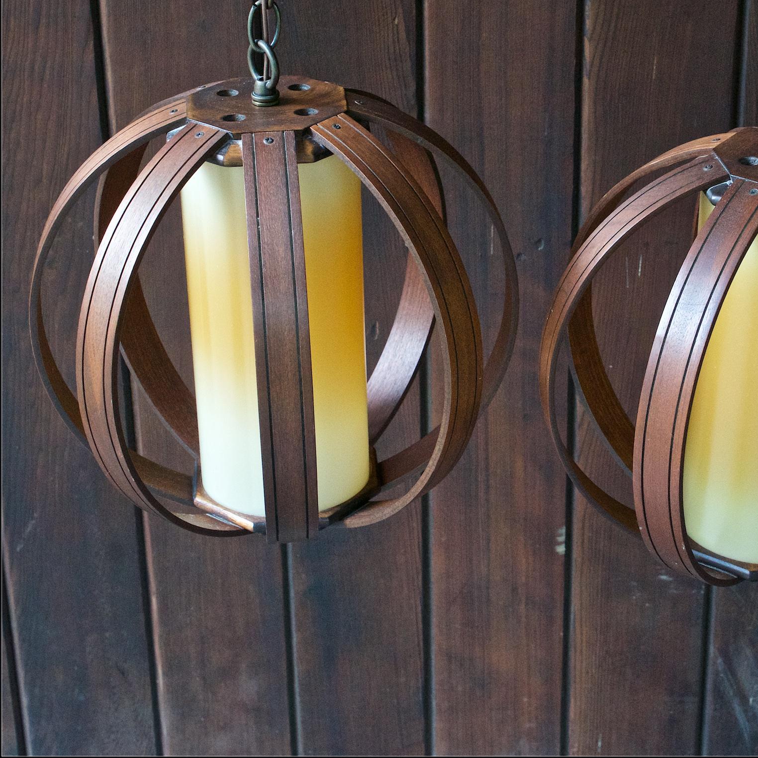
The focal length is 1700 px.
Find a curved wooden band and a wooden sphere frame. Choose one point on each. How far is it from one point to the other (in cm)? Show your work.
Curved wooden band: pixel (280, 337), depth ≈ 99.1 cm
Wooden sphere frame: pixel (273, 302), depth ≈ 99.1 cm
Offset in the image plane ≈ 2.1 cm
Depth offset = 99.1 - 99.1 = 0.0 cm
Straight-line distance = sqrt(offset in the image plane^2 + depth offset^2) = sqrt(2.1^2 + 0.0^2) = 2.1 cm
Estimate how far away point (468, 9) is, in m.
1.36
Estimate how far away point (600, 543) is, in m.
1.52
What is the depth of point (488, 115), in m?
1.39
